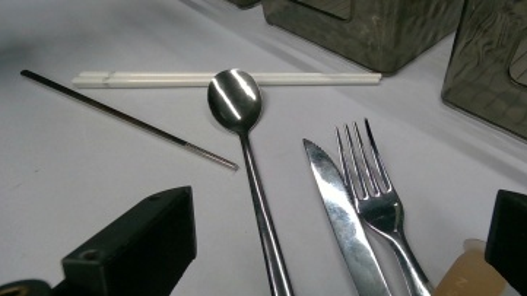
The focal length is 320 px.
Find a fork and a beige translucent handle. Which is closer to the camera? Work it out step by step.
Fork: at (377, 203), depth ≈ 16.1 cm
Beige translucent handle: at (470, 287), depth ≈ 11.0 cm
Comparison: 11.0 < 16.1
Closer to the camera: beige translucent handle
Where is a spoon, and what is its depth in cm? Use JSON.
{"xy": [234, 92], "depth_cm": 21.3}
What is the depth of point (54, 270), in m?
0.157
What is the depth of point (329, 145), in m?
0.192
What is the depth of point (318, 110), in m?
0.214
